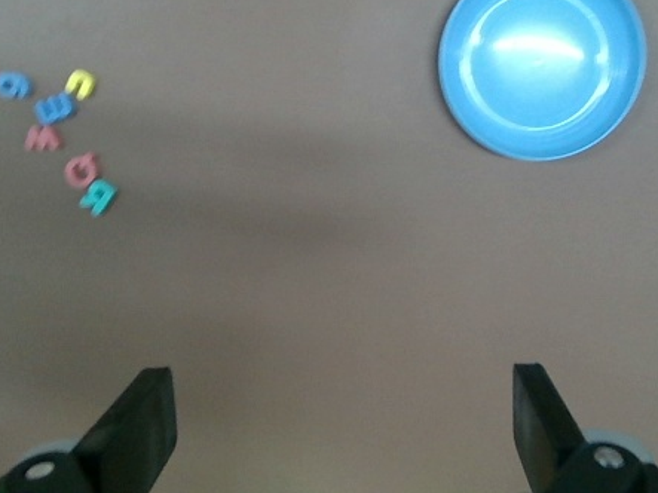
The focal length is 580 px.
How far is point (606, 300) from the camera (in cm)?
61.4
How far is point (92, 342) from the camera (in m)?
0.655
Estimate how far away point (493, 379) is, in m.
0.634
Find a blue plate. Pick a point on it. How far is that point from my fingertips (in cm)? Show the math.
Where the fingertips would meet: pixel (346, 373), depth ≈ 16.4 cm
Blue plate: pixel (544, 49), depth ≈ 57.9 cm
Forward = object depth − fingertip depth = 57.9 − 16.4 = 41.5 cm
Right of the fingertips ≈ 17.2 cm
Down from the fingertips ≈ -17.5 cm
Total distance = √(forward² + right² + down²) = √(41.5² + 17.2² + (-17.5)²) = 48.2 cm
